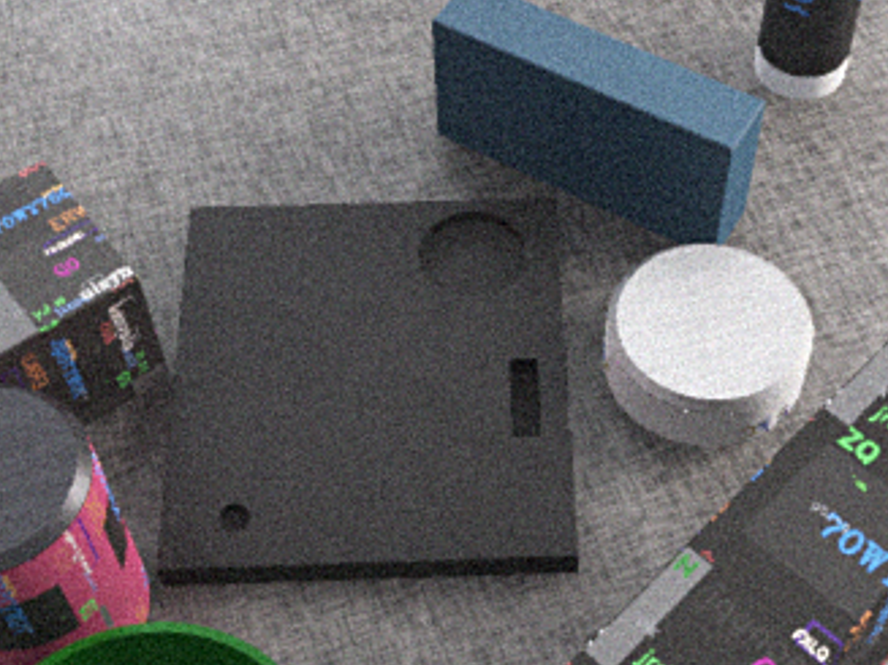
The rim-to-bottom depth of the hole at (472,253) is 0.7 centimetres.
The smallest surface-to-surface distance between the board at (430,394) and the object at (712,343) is 1.6 centimetres.
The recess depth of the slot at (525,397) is 1.1 centimetres.
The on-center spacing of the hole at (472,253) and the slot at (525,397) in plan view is 7.8 centimetres.
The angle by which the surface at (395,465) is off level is 0 deg.
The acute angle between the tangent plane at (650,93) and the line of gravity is 90 deg.
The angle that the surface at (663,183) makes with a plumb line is 0 deg.
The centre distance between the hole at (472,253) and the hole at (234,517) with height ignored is 15.9 centimetres.
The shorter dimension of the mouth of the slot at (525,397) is 1.2 centimetres.
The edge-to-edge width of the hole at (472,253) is 4.7 centimetres.
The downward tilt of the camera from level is 55 deg.
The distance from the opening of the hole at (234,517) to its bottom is 0.6 centimetres.
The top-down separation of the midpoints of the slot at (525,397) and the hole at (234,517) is 12.7 centimetres.
